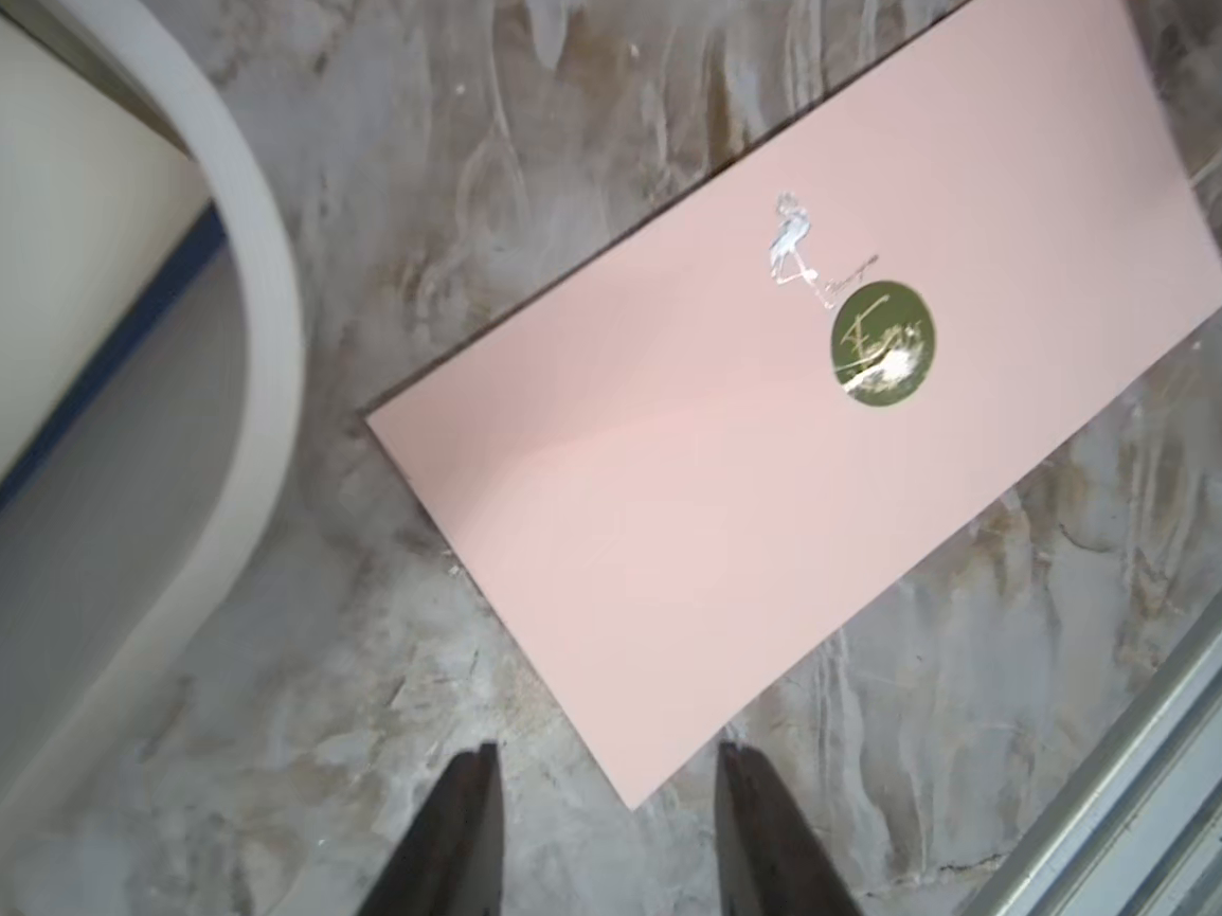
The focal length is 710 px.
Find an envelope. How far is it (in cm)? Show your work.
Location: (749, 412)
Endpoints: (497, 612), (1175, 148)
Size in pixels = sqrt((1175 - 497)**2 + (612 - 148)**2) = 822 px
Actual size ~ 22.6 cm
Distance = focal length * actual size / size in pixels = 710 * 22.6 / 822 = 19.5 cm
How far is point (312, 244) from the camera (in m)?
0.150
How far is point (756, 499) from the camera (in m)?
0.182
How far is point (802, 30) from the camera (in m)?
0.175
